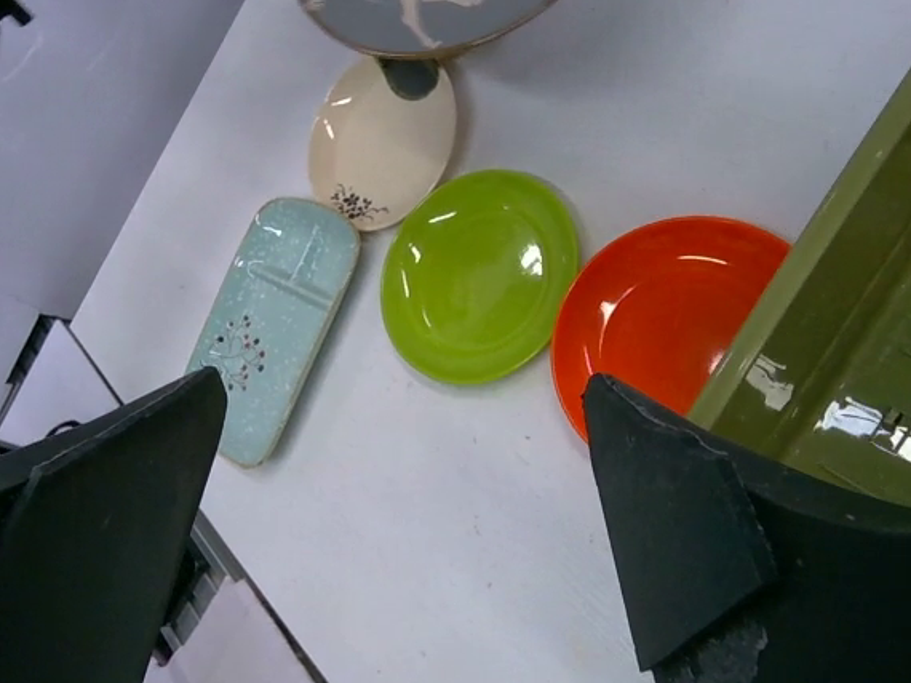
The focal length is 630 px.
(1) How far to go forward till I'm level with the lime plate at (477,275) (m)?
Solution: 0.218
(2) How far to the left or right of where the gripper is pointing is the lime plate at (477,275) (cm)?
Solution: 3.9 right
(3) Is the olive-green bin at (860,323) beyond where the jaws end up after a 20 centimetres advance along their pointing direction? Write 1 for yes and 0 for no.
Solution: 0
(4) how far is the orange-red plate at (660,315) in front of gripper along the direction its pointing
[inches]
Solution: 5.9
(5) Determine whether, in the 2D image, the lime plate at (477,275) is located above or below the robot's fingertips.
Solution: above
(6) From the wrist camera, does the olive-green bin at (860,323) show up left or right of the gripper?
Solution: right
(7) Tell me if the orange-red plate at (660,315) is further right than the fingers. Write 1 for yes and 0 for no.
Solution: 1
